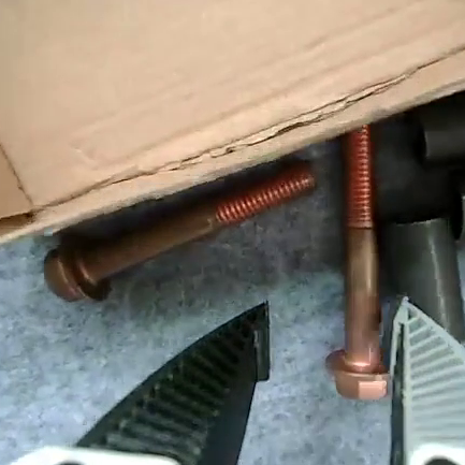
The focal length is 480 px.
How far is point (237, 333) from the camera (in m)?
0.111
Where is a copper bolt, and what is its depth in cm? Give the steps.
Position in the image: (80, 271)
Edge pixels: (48, 283), (293, 198)
Span in pixels = sqrt((293 - 48)^2 + (283 - 198)^2) = 259 px
Actual span: about 6.3 cm
Depth = focal length * actual span / span in pixels = 480 * 6.3 / 259 = 11.7 cm
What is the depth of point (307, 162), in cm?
11.6
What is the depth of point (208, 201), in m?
0.117
